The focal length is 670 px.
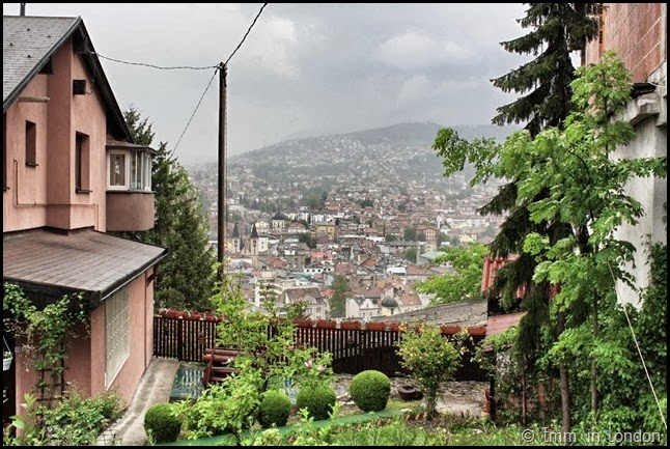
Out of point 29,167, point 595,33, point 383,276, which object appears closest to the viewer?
point 595,33

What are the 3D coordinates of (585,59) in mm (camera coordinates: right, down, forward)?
(5097, -3356, 13547)

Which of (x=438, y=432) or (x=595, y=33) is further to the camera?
(x=595, y=33)

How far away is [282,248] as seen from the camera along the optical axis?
22.8 metres

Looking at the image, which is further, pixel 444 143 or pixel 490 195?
pixel 490 195

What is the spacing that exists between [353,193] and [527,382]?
665 inches

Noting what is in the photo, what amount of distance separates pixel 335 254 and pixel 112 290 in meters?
13.4

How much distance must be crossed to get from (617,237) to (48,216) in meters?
9.84

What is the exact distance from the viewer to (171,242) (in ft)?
92.2

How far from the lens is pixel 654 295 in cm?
686

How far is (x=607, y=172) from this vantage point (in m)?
6.53

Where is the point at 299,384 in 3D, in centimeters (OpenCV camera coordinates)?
(-56, 251, 1046)

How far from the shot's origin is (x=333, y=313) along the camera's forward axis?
829 inches

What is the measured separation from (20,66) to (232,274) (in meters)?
4.76

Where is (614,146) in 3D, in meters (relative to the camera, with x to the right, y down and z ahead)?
(2.80, -0.78, 6.67)

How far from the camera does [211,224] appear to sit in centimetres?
3275

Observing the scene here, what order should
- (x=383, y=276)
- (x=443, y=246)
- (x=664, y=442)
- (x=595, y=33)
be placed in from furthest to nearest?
(x=443, y=246) → (x=383, y=276) → (x=595, y=33) → (x=664, y=442)

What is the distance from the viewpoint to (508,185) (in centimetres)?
1011

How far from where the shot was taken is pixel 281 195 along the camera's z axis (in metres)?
30.0

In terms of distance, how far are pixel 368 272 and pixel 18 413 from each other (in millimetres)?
14712

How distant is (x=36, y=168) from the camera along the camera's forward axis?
472 inches

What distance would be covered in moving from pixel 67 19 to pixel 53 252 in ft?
18.2

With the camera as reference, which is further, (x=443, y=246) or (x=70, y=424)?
(x=443, y=246)
